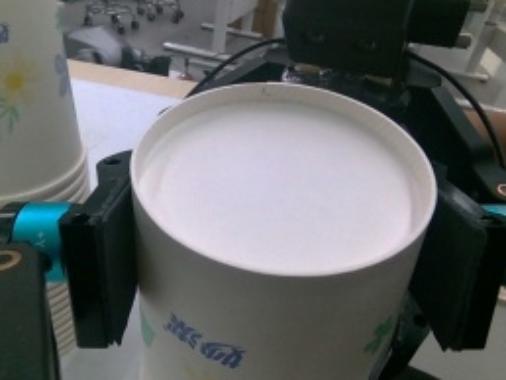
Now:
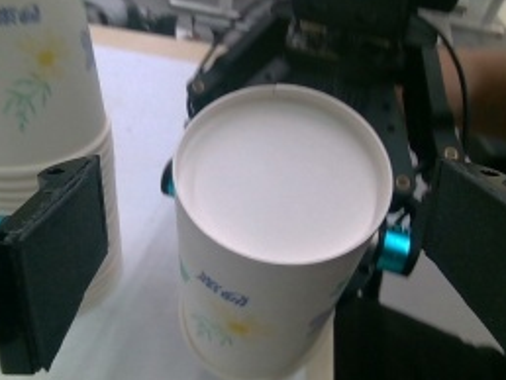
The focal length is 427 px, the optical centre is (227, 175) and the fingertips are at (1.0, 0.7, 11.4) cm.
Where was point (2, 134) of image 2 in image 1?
out of view
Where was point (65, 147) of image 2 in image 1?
[34, 179]
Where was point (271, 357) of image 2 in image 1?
out of view
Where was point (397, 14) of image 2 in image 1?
[398, 41]
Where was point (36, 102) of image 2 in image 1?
[2, 128]
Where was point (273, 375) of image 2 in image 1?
out of view
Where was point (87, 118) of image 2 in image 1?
[59, 148]
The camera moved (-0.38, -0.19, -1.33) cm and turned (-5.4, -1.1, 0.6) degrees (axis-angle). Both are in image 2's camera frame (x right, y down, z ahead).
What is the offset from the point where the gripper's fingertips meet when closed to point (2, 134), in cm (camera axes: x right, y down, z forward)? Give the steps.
Match in image 1: out of view, so can't triangulate
Estimated depth ~ 16.4 cm
Right of the camera = (x - centre x) * depth / focal length = (2 - 227) * 16.4 / 427 = -8.6 cm
Down from the camera = (y - centre y) * depth / focal length = (134 - 175) * 16.4 / 427 = -1.6 cm
Offset = (right, down, depth) - fingertips = (-8.6, -1.6, 16.4) - (1.0, 0.7, 11.4) = (-9.6, -2.3, 5.0) cm
Between the fingers? no
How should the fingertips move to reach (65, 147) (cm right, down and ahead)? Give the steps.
Match in image 1: (34, 179)
Lens distortion: small
Corrected for the turn = (34, 179) rotated by (5.4, 1.1, -0.6) degrees = (43, 141)
Shift in x = 43 - 65 = -22 px
Pixels from centre = 43 - 227 = -184 px
Depth = (focal length * move right - pixels from centre * move ahead) / shift = (427 * (-0.38) - (-184) * (-1.33)) / (-22) = (-162.26 - 244.72) / (-22) = -406.98 / (-22) = 18.5 cm
Right of the camera = (x - centre x) * depth / focal length = (65 - 227) * 18.5 / 427 = -7.0 cm
Down from the camera = (y - centre y) * depth / focal length = (147 - 175) * 18.5 / 427 = -1.2 cm
Offset = (right, down, depth) - fingertips = (-7.0, -1.2, 18.5) - (1.0, 0.7, 11.4) = (-8.0, -1.9, 7.1) cm
Between the fingers? no
